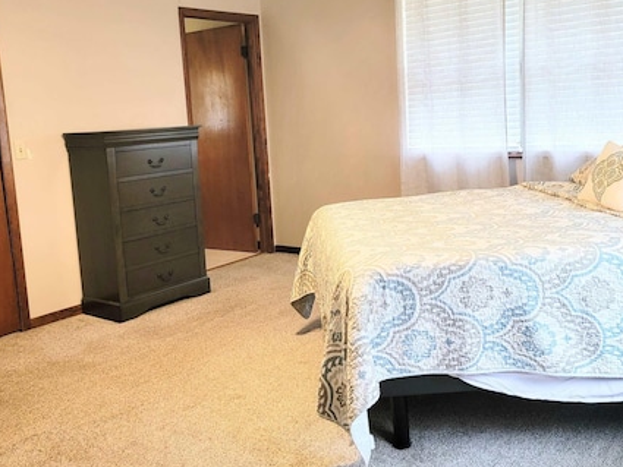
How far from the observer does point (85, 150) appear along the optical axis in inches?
157

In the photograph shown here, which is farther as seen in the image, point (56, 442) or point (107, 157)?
point (107, 157)

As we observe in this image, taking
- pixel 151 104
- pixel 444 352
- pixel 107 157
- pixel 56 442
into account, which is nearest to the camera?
pixel 444 352

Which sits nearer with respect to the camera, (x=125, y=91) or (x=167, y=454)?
(x=167, y=454)

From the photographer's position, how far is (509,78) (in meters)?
4.20

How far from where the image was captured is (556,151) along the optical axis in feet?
13.2

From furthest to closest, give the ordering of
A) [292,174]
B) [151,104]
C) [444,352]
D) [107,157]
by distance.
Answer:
[292,174] → [151,104] → [107,157] → [444,352]

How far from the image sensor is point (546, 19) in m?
3.95

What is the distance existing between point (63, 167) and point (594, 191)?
314 cm

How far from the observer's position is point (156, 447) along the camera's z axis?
2.45 m

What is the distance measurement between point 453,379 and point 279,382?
43.4 inches

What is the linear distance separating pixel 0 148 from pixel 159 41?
1470 millimetres

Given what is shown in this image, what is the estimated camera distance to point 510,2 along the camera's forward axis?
4.12 meters

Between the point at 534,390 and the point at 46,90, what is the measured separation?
3.36 metres

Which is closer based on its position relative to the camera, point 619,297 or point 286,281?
point 619,297

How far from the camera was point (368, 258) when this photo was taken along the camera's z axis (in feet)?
7.03

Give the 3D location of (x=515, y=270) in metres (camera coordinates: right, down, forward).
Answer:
(0.65, 0.12, 2.05)

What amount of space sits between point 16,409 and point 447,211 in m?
2.13

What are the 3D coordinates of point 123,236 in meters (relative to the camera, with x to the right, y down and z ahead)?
(-1.16, 0.02, 3.98)

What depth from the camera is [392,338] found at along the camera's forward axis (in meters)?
2.03

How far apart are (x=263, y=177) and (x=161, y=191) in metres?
1.60

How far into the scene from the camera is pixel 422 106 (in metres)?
4.61

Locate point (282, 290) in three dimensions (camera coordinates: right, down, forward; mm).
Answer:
(-205, 397, 4479)
